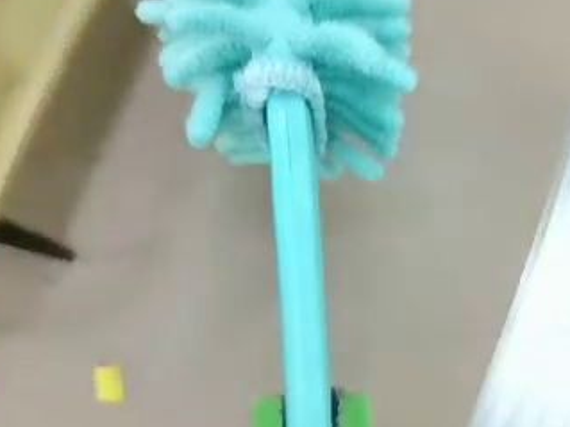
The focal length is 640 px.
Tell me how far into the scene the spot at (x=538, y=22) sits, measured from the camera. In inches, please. I'd say 23.4 inches.
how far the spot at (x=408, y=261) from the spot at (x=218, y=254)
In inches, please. Approximately 6.6 inches.
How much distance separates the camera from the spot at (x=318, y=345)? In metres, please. About 0.128 metres from the camera.
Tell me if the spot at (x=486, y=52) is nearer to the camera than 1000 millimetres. yes
